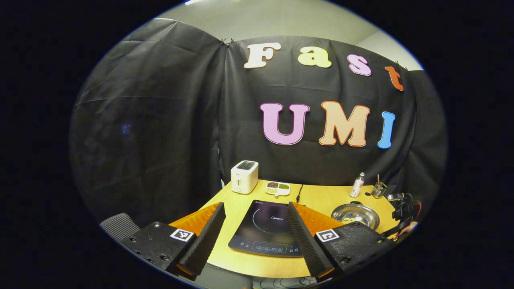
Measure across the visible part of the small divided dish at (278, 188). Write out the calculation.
Actual size ≈ 15.6 cm
Edge pixels: (265, 187), (290, 190)
Apparent size = √((290 - 265)² + (190 - 187)²) = 25 px
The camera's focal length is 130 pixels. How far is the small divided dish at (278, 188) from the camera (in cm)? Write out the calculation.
Distance = focal length × actual size / apparent size = 130 × 15.6 / 25 = 81.1 cm
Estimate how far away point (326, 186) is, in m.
0.786
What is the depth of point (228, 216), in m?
0.484
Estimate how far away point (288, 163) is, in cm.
83.6
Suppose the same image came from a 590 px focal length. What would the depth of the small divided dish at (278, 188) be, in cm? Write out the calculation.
Distance = focal length × actual size / apparent size = 590 × 15.6 / 25 = 368.2 cm
